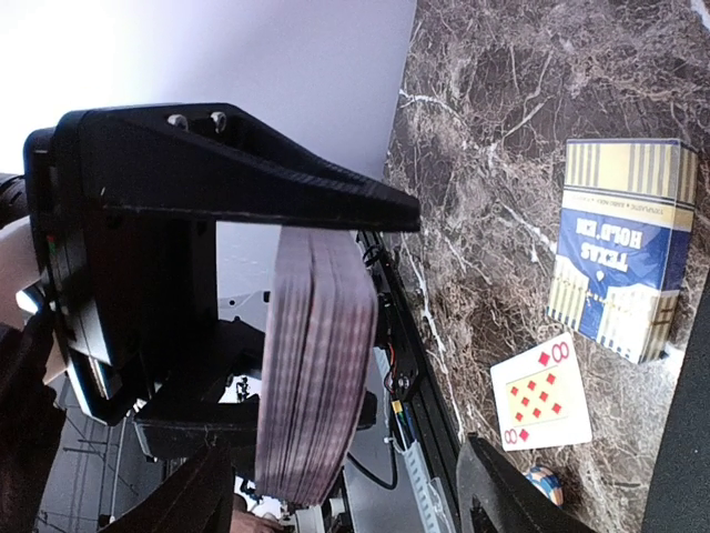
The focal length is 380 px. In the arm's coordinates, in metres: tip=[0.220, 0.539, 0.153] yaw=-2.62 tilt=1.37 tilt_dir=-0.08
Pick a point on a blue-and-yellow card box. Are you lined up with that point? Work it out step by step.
Blue-and-yellow card box: pixel (629, 189)
Going straight down, the gripper lands at: (650, 391)
Gap right in the picture ≈ 0.010 m (as if seen from straight overhead; perspective puts the point's pixel left of the landing spot)
Gap up in the picture ≈ 0.085 m
Picture right, in the arm's axes = (cos(yaw), sin(yaw)) = (cos(-2.62), sin(-2.62)) = (-0.867, -0.498)
Picture up, in the arm's axes = (-sin(yaw), cos(yaw)) = (0.498, -0.867)
Move = gap right × picture right + gap up × picture up = 0.010 × (-0.867, -0.498) + 0.085 × (0.498, -0.867) = (0.034, -0.079) m
Goal = tip + move = (0.220, 0.539) + (0.034, -0.079) = (0.254, 0.460) m
Length of the move = √(0.034² + (-0.079)²) = 0.086 m
Lined up (within 0.02 m)? 0.086 ≥ 0.02, so no
